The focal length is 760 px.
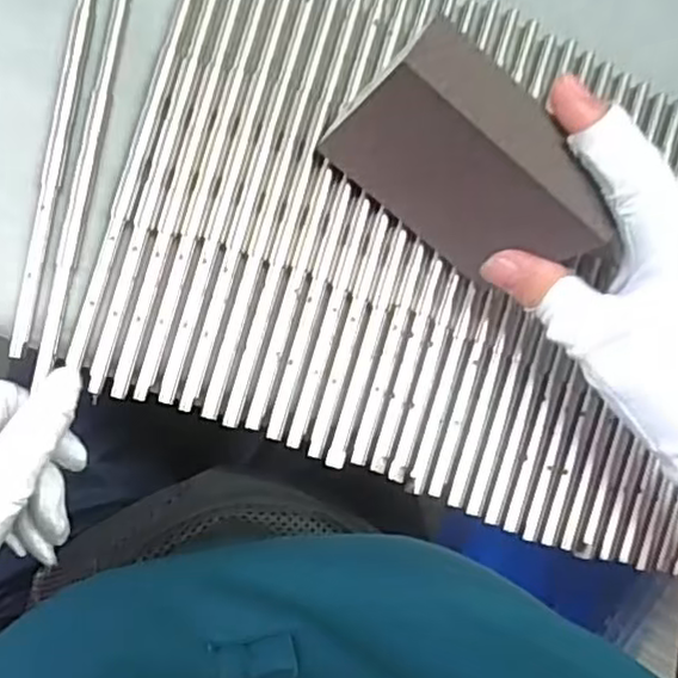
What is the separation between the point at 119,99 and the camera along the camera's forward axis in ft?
1.058

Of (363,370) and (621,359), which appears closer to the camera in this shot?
(621,359)

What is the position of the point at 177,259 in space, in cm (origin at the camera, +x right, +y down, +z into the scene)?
(-7.1, -3.3, 32.3)

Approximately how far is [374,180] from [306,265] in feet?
0.144

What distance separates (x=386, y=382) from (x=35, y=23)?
0.693 feet

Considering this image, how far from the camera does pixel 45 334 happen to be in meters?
0.302

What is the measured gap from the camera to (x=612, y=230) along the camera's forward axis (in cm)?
30.2

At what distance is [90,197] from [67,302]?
1.77 inches

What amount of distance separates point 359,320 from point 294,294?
0.032 metres

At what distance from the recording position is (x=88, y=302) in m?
0.308

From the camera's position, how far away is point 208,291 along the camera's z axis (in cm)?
32.7

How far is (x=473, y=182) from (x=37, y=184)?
171 millimetres

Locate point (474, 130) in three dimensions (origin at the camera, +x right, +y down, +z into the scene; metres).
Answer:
(0.041, -0.068, 0.285)

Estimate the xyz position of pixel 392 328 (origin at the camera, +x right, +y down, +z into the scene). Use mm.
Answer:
(20, -2, 353)

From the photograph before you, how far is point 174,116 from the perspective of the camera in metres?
0.328

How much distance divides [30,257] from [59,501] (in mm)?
103

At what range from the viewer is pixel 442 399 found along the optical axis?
14.09 inches

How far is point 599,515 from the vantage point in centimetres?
37.8

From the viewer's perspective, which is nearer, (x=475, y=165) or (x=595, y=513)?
(x=475, y=165)

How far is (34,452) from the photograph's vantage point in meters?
0.275

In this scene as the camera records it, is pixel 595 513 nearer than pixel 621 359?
No
